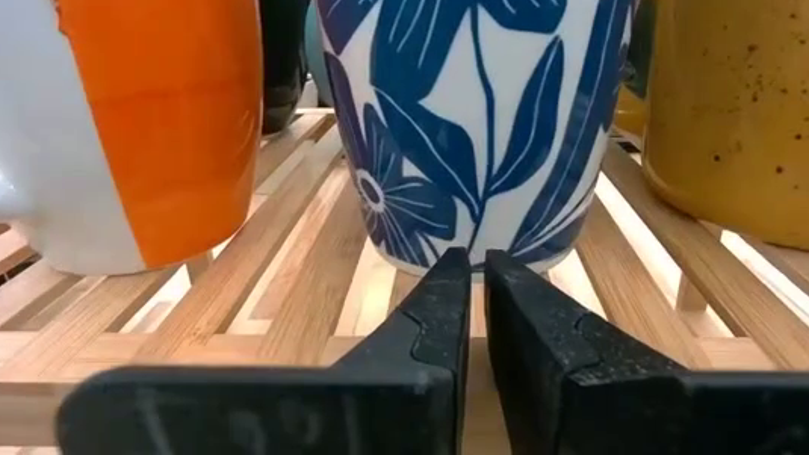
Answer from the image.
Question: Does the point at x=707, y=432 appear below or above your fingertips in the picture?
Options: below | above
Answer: below

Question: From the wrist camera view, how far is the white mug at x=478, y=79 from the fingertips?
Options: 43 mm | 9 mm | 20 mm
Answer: 43 mm

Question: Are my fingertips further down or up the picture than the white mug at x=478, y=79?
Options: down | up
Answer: down

